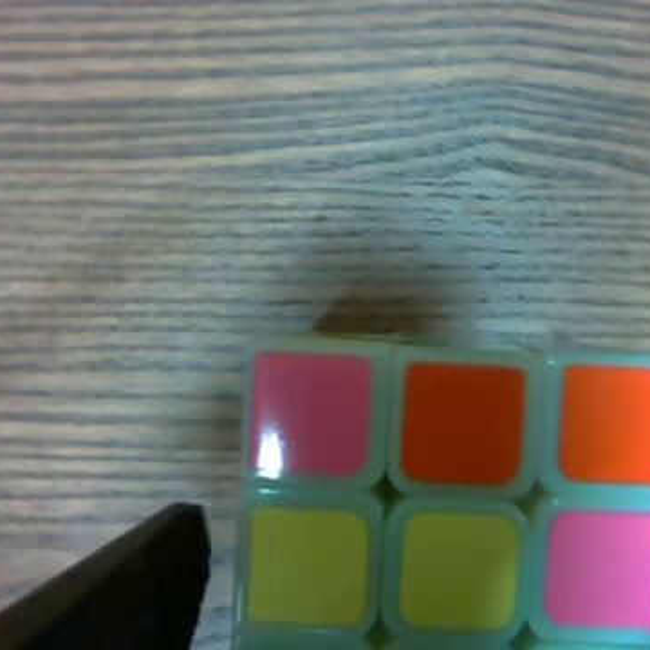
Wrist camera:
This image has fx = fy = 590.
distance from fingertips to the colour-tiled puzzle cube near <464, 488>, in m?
0.028 metres, roughly.
